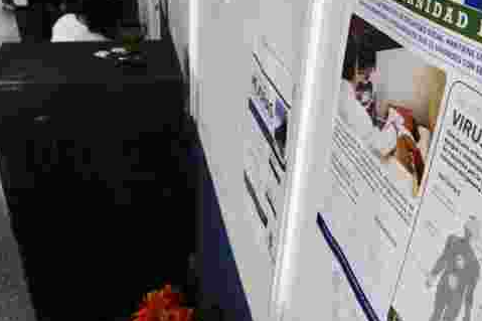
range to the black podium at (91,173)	1.84m
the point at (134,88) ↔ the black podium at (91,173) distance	0.30m
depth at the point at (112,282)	2.08m
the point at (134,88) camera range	1.73m
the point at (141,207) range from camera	1.94m
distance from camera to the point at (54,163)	1.79m
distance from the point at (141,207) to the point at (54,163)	0.30m
